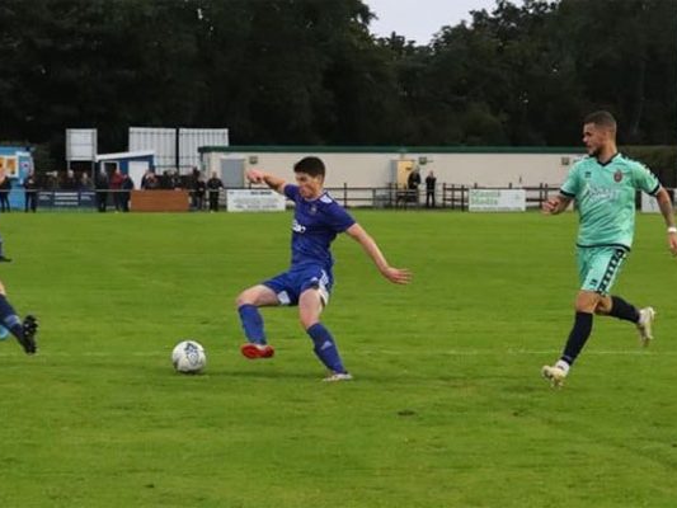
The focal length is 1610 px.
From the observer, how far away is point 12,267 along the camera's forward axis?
28.8 metres

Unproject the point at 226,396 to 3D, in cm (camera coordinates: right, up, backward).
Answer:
(-87, -111, -1243)

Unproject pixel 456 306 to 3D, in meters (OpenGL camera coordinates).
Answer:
(1.56, -0.70, -21.29)

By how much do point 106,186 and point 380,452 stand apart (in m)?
60.3

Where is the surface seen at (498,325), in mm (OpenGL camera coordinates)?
(1856, -832, -18666)

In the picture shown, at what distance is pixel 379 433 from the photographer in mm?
10711

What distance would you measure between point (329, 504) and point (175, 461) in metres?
1.47

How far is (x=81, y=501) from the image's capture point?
852 cm

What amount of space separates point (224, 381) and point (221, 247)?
916 inches

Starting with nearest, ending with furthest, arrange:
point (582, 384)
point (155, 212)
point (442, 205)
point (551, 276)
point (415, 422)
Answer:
point (415, 422) → point (582, 384) → point (551, 276) → point (155, 212) → point (442, 205)

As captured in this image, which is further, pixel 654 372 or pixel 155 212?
pixel 155 212

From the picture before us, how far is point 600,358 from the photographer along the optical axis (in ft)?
50.3

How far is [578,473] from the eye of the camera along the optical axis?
371 inches

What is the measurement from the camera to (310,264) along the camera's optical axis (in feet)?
45.1

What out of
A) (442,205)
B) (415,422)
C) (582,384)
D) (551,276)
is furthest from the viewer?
(442,205)

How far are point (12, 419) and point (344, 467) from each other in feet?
9.26

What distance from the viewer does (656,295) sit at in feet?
78.0

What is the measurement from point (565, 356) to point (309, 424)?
2917 mm

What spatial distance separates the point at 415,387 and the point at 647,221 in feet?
143

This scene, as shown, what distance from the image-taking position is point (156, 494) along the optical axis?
8693 millimetres

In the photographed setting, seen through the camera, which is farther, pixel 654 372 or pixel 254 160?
pixel 254 160

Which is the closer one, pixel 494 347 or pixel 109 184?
pixel 494 347

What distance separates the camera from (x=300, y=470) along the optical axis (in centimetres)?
946
